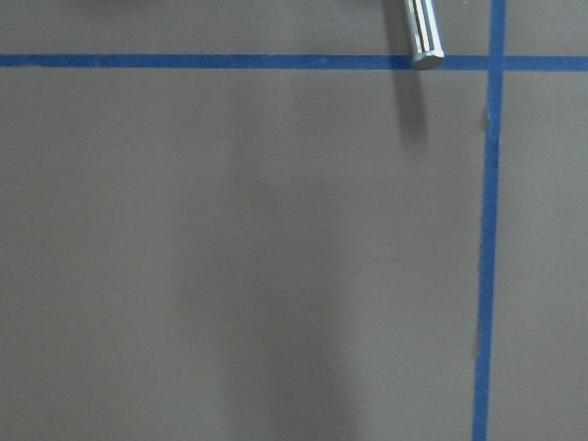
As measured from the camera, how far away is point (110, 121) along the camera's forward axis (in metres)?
0.35

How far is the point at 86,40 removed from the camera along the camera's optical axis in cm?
35.3

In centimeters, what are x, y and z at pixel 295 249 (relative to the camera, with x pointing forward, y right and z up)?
(33.6, 0.1, -2.1)

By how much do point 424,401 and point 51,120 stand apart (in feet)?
1.13

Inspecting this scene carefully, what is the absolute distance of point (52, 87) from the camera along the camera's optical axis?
35.7cm

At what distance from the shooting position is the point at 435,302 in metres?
0.32

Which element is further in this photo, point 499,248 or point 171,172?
point 171,172

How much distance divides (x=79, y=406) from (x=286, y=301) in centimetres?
18.1

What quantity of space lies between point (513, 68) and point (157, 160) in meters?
0.26

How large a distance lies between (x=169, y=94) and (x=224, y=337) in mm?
184

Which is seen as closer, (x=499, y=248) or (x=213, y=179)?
(x=499, y=248)

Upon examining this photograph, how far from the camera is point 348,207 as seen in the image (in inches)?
13.00

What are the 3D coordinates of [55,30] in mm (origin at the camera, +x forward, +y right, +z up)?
(356, -181, 144)

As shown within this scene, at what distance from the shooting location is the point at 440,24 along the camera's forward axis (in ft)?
1.05

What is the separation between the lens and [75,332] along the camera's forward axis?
1.179 feet

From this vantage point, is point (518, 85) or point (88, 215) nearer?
point (518, 85)

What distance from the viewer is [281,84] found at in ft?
1.10

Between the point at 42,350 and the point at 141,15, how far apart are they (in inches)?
10.47

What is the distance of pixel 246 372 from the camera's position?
34.2 centimetres

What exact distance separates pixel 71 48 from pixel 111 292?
18.7cm

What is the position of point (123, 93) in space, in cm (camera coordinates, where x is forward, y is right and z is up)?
(35.0, -12.7, 9.5)
